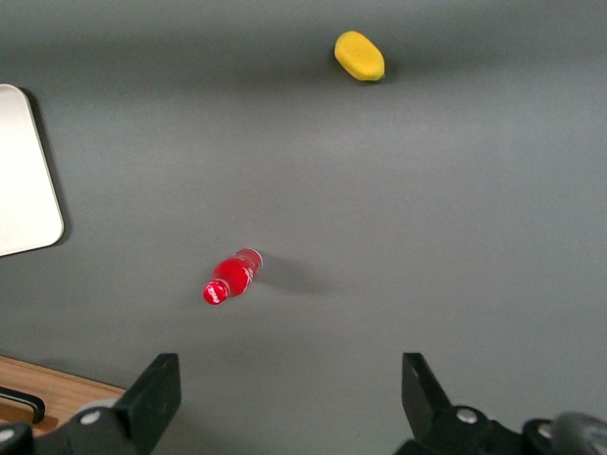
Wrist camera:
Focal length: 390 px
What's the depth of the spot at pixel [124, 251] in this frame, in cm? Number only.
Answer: 63.7
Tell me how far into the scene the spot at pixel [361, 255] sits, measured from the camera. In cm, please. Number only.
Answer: 61.5
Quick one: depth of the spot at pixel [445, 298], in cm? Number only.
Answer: 62.1
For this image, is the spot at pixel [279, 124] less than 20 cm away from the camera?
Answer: No.
